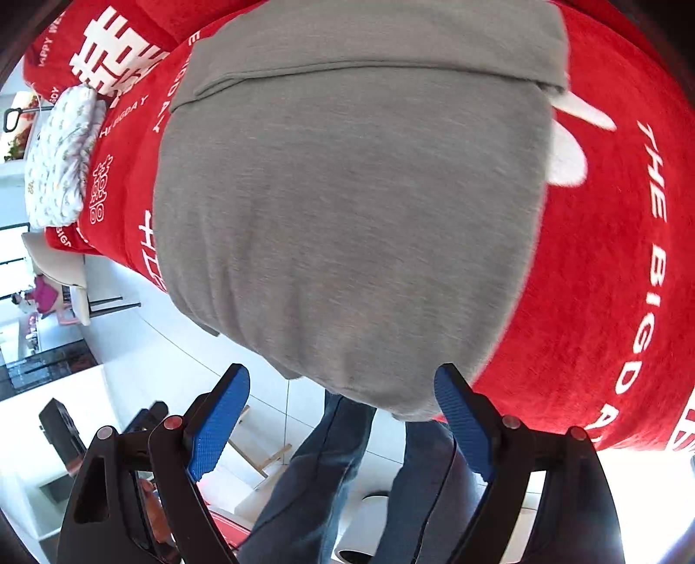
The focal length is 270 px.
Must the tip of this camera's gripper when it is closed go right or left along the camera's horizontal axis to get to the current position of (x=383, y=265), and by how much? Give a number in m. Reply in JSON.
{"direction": "right", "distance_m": 0.027}

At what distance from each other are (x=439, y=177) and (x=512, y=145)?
0.062m

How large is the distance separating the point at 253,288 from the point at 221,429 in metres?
0.155

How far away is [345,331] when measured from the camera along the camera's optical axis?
0.203m

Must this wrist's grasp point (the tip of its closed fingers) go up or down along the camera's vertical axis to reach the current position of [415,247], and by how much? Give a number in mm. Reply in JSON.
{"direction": "up", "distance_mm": 68}

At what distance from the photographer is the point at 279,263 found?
0.207 m

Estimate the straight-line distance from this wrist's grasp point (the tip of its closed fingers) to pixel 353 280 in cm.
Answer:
7.6

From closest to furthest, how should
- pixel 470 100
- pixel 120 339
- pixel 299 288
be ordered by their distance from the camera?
pixel 470 100 → pixel 299 288 → pixel 120 339

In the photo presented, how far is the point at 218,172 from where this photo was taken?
22.3cm

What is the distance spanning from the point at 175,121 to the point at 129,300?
5.389 ft

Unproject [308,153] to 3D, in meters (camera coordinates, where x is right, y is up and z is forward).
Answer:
(-0.024, 0.108, 0.182)

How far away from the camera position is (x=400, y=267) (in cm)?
17.3

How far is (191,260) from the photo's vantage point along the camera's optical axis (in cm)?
26.7

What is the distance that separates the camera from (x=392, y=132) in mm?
155

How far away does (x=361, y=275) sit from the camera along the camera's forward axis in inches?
7.27

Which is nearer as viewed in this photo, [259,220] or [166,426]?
[166,426]

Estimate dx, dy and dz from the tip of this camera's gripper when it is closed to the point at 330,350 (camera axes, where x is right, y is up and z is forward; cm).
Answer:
(-0.9, -0.8, 8.3)

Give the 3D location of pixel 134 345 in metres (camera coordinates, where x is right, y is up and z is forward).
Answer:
(-1.461, -0.355, 1.459)

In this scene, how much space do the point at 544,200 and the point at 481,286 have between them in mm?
76

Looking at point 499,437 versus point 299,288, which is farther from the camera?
point 299,288

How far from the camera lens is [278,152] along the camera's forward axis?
0.193 meters

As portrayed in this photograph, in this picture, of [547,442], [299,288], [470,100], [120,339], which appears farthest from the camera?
[120,339]

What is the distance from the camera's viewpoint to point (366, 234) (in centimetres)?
17.4

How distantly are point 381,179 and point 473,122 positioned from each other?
0.077 metres

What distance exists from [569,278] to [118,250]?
2.508ft

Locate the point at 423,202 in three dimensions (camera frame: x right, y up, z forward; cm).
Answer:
(5.2, 5.8, 15.4)

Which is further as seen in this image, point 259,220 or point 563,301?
point 259,220
